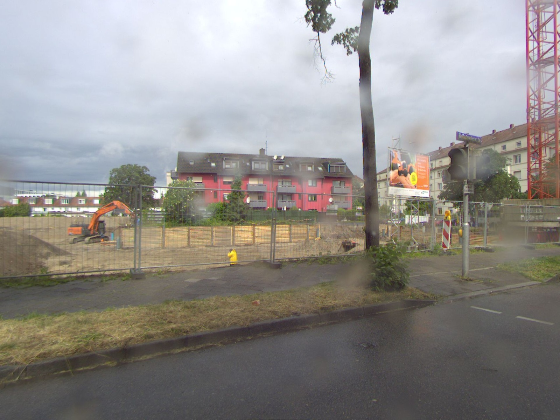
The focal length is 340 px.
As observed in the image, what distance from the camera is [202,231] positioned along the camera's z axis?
1724 inches

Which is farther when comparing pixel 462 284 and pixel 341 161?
pixel 341 161

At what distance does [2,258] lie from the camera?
23.6 m

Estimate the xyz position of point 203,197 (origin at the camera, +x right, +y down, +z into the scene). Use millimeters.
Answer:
(-13797, -2135, 61712)

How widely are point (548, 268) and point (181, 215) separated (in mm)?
40150

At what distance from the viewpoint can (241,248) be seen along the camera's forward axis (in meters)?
36.7

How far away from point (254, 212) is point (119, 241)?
19.7m

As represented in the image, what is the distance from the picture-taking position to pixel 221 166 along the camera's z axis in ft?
204

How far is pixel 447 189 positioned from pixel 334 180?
24.3 meters

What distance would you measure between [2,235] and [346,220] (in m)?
44.7

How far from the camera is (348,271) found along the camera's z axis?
21.8ft

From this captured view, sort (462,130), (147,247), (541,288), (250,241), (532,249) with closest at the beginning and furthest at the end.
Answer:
(541,288) → (462,130) → (532,249) → (147,247) → (250,241)

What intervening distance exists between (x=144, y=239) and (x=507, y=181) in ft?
149

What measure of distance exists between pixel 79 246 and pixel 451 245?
41.9 m

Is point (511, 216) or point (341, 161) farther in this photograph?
point (341, 161)

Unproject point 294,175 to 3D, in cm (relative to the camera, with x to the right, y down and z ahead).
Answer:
(270, -636, 6689)

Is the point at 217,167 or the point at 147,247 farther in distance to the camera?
the point at 217,167

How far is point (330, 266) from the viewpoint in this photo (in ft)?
29.8

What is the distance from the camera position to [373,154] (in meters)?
6.79

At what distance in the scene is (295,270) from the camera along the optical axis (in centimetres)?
843

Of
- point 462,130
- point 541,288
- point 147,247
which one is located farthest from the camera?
point 147,247

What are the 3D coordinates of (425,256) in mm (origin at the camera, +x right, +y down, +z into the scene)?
(4822, 1485, 11519)

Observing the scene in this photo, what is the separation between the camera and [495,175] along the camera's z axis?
42486 mm
